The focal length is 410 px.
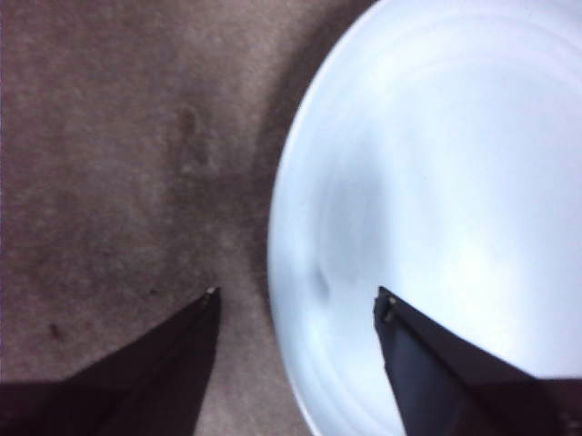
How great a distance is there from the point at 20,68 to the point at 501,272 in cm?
18.2

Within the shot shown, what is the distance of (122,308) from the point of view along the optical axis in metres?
0.13

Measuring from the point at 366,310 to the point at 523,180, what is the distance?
8.5cm

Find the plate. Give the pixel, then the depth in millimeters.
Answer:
(436, 182), 158 millimeters

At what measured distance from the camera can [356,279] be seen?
14.9 centimetres

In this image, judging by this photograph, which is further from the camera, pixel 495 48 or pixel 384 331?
pixel 495 48

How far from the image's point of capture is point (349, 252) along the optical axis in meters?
0.15

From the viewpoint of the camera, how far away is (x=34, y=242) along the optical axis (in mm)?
122

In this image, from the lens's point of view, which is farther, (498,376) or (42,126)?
(42,126)

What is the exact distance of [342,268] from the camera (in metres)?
0.15

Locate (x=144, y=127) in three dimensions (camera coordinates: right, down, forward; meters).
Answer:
(-0.049, -0.029, 0.132)

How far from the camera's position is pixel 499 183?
16.6cm

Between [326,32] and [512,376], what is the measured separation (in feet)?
0.41

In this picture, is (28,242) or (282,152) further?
(282,152)

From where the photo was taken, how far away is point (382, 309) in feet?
0.40

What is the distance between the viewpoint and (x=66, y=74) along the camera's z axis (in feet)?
0.41

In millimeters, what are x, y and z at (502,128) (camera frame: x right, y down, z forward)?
(81, -36, 165)

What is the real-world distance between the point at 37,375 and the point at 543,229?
0.19 meters
